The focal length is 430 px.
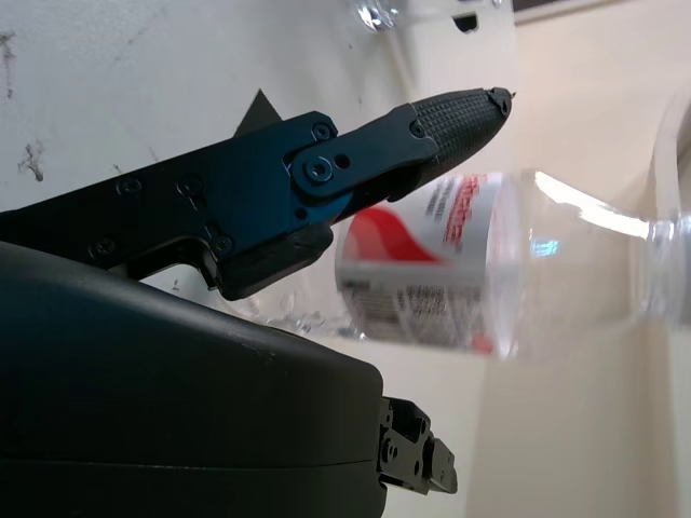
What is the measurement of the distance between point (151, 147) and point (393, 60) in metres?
0.238

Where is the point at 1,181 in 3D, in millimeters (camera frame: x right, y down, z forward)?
(-89, -20, 107)

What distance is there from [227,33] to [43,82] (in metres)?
0.080

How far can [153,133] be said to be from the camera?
14.4cm

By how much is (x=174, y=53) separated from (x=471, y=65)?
18.67 inches

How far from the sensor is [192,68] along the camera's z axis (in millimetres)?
158

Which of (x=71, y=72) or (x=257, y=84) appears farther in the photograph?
(x=257, y=84)

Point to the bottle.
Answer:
(463, 270)

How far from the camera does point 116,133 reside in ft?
0.434

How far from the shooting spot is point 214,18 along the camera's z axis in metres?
0.166

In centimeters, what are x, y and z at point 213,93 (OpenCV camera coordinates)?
(-5.6, -6.6, 16.7)

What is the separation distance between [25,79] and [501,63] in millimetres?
756

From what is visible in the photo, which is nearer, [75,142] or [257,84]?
[75,142]

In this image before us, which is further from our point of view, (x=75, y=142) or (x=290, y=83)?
(x=290, y=83)

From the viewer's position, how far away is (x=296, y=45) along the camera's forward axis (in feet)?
0.712

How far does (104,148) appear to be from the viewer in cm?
12.9

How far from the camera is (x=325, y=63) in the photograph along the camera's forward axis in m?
0.243

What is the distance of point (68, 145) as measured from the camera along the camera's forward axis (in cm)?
12.0
